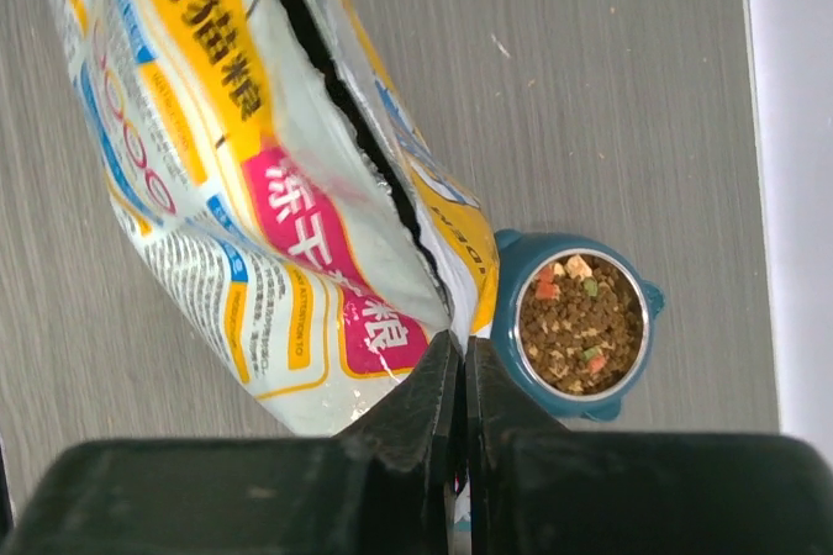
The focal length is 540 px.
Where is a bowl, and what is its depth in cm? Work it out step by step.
Position in the image: (528, 250)
Edge pixels: (570, 417), (582, 236)
Apparent size = √((582 − 570)² + (417 − 236)²) = 181 px
True size ≈ 14.2 cm
Distance from the camera = focal length × true size ÷ apparent size = 540 × 14.2 ÷ 181 = 42.4 cm
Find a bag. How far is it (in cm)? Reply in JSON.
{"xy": [310, 236], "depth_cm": 15.7}
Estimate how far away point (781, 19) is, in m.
0.593
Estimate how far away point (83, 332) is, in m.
0.327
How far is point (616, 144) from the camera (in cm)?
51.9
